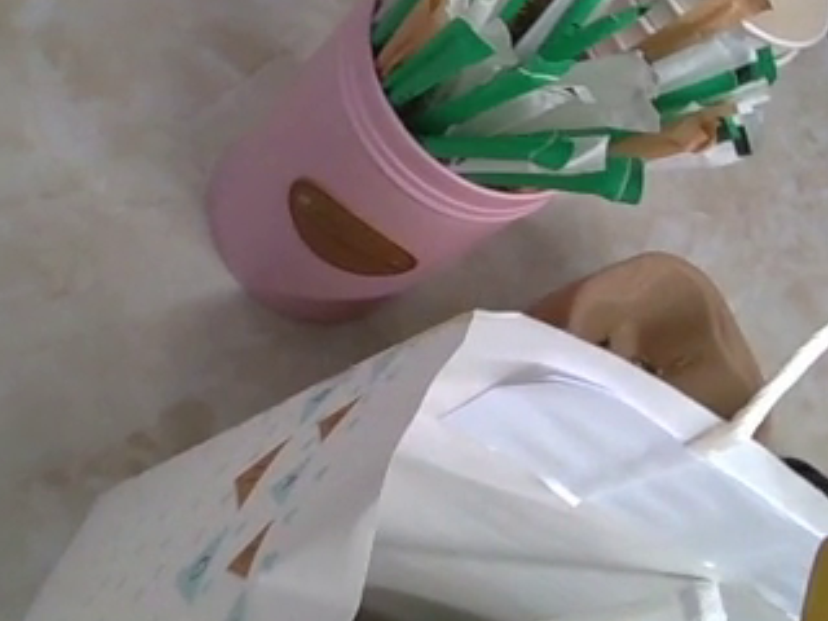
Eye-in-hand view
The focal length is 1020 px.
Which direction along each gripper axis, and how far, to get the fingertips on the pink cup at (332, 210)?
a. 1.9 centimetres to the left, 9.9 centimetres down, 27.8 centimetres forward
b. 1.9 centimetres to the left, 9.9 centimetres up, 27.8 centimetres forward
a.
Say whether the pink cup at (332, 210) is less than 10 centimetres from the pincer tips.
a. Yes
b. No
b.
